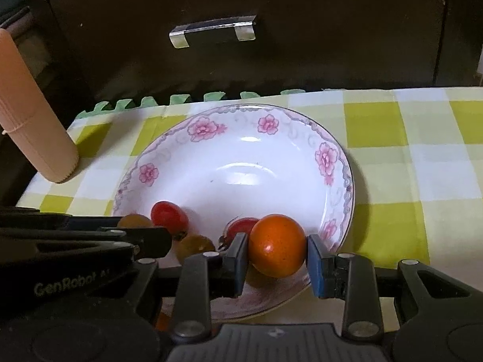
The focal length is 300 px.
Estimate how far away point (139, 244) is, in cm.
13.2
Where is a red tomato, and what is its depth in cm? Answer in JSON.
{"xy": [165, 214], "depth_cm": 20.1}
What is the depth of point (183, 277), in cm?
8.0
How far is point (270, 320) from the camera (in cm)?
17.2
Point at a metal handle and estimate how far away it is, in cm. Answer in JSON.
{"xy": [238, 28], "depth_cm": 24.9}
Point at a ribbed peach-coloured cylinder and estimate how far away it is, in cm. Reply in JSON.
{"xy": [42, 148], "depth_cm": 23.9}
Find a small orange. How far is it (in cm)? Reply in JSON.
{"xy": [276, 239], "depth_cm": 12.7}
